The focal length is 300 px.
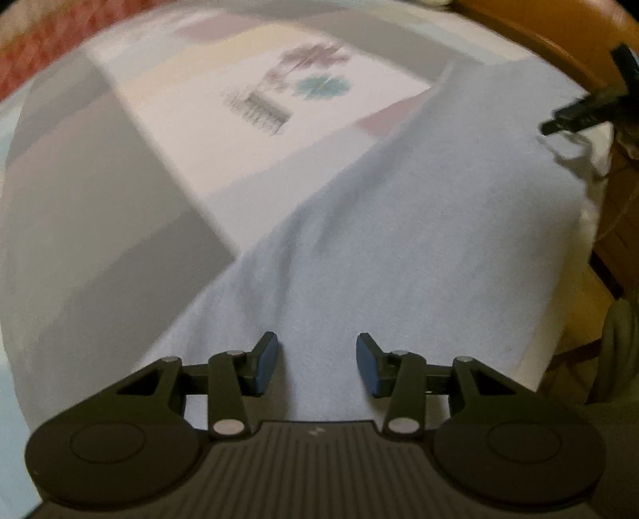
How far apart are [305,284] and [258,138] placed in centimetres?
15.5

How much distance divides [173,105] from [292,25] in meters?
0.331

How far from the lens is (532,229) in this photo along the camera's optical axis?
211 millimetres

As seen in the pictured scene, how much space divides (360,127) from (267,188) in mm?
117

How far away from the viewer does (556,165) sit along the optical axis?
0.850ft

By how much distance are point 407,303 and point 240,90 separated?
0.299 meters

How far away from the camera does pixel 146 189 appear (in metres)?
0.217

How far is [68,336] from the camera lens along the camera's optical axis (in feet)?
0.513

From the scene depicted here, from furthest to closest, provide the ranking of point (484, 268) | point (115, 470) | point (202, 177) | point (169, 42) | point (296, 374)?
point (169, 42)
point (202, 177)
point (484, 268)
point (296, 374)
point (115, 470)

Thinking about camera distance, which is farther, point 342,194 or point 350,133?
point 350,133

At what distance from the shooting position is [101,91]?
0.324m

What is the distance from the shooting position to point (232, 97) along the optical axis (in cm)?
28.7

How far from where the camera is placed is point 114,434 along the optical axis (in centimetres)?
4.9

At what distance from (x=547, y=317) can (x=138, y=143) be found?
1.336 ft

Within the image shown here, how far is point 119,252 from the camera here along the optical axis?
0.189 m

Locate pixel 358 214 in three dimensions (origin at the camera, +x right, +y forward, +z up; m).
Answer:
(0.029, 0.205, 0.039)

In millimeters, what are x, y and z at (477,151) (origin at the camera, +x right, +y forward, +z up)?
(161, 252, 119)

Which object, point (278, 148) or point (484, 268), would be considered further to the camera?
point (278, 148)

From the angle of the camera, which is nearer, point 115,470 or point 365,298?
point 115,470

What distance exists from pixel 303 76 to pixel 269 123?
0.387ft

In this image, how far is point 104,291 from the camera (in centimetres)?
17.4

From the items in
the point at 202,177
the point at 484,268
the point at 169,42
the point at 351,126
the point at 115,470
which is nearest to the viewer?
the point at 115,470

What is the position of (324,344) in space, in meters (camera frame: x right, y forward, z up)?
(0.004, 0.162, -0.042)
